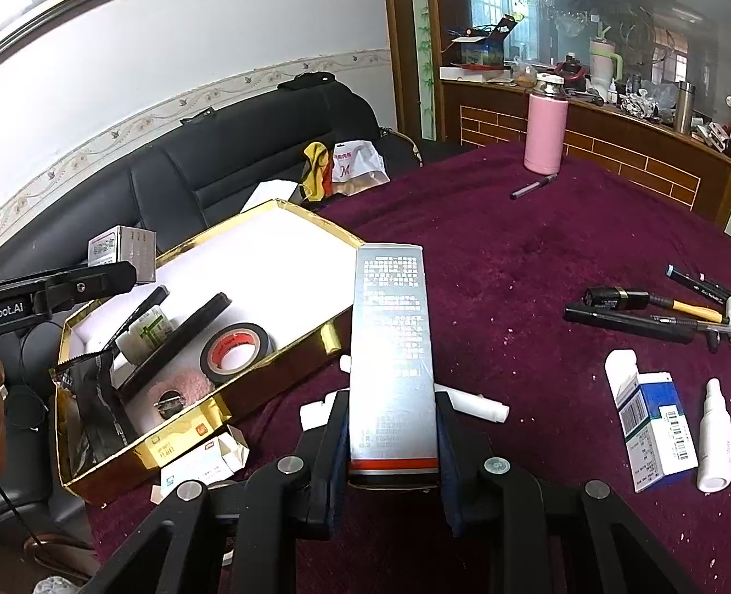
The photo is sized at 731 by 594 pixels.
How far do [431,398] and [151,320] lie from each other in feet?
0.922

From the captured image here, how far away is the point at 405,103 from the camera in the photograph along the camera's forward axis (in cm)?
148.5

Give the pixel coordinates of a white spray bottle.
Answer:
(715,429)

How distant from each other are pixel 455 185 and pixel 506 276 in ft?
0.716

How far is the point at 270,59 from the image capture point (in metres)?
1.180

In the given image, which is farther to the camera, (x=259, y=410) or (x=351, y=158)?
(x=351, y=158)

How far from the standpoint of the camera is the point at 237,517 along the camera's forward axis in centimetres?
6.3

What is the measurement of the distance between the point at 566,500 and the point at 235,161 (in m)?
1.256

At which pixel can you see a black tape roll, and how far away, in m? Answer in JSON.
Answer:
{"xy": [236, 353], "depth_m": 0.270}

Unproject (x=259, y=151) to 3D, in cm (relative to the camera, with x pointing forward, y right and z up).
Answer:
(111.8, -39.3, 53.4)

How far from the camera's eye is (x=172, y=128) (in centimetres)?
105.0

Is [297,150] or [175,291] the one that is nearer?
[175,291]

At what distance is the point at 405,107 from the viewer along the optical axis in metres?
1.502

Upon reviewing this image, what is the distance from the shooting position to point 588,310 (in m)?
0.251

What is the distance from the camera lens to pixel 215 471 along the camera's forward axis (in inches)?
6.98

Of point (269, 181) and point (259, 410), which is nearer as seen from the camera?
point (259, 410)

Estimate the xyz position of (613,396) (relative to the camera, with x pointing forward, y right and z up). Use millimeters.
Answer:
(196, 187, -74)

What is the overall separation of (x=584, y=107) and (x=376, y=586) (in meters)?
1.246

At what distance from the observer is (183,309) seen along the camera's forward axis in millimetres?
325

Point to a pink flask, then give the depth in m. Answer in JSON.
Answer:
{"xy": [545, 124], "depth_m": 0.449}

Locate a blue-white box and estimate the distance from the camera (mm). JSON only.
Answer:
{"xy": [652, 429], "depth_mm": 140}
